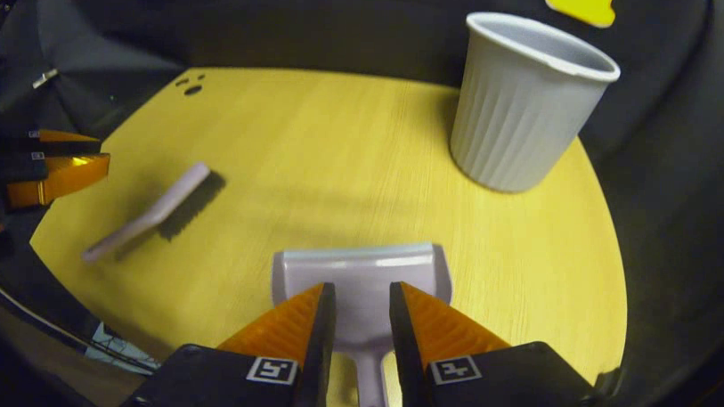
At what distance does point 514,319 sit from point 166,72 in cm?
84.8

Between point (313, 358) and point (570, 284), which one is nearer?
point (313, 358)

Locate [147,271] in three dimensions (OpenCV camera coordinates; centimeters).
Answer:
(-29.2, 11.9, 30.2)

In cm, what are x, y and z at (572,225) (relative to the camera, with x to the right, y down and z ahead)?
(31.8, 5.1, 34.9)

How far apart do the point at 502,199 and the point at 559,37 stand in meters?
0.277

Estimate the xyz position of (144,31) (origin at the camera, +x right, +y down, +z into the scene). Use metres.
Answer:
(-0.470, -0.388, 0.360)

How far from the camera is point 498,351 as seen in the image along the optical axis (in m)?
0.076

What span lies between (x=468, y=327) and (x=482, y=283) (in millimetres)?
237

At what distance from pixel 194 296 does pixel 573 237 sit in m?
0.522

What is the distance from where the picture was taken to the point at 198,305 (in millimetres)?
286

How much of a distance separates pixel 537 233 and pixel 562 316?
0.464 feet

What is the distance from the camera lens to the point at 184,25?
0.384 metres

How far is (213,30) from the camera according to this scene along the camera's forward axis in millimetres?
417

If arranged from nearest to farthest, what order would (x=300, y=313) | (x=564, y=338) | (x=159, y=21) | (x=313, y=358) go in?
(x=313, y=358), (x=300, y=313), (x=564, y=338), (x=159, y=21)

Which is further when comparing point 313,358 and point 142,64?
point 142,64

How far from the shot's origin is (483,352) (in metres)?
0.086

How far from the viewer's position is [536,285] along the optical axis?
0.304 meters

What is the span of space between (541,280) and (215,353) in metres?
0.368

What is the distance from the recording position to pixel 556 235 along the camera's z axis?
1.122 ft

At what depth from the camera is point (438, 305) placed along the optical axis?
0.414 feet

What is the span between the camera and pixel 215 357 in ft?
0.237

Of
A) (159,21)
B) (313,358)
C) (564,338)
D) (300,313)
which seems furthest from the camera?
(159,21)

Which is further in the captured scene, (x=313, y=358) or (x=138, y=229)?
(x=138, y=229)
